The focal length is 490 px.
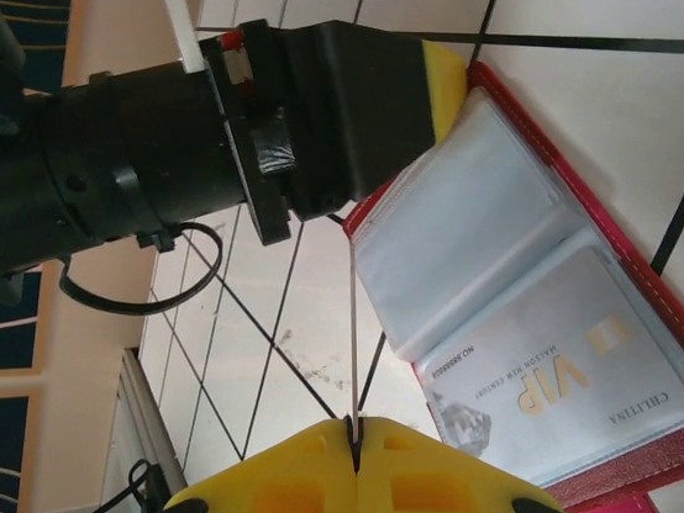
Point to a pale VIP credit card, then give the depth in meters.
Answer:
(569, 381), 0.152 meters

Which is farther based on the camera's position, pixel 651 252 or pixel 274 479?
pixel 651 252

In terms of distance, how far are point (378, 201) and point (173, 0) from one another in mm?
129

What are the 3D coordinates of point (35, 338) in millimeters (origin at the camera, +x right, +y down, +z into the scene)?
(-392, 105, 620)

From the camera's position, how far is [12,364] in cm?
61.7

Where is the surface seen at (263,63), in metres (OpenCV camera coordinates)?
(-0.024, -0.059, 0.151)

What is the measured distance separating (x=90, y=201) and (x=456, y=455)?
0.14 meters

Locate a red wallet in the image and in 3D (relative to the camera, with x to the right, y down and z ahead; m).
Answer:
[680, 323], at (0.094, 0.019, 0.133)

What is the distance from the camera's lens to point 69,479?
2.370 feet

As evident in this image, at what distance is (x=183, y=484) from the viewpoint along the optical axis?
1.508 ft

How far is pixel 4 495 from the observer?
67.9cm

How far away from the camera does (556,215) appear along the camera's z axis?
0.552 feet

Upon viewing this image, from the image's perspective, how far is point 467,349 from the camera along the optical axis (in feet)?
0.63

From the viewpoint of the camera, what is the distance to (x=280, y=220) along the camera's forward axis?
0.16 meters

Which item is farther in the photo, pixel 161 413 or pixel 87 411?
pixel 87 411

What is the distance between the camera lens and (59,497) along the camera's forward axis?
727 millimetres

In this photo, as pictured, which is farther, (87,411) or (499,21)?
(87,411)

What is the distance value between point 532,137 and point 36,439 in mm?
761

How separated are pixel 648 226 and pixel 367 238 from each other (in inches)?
5.07
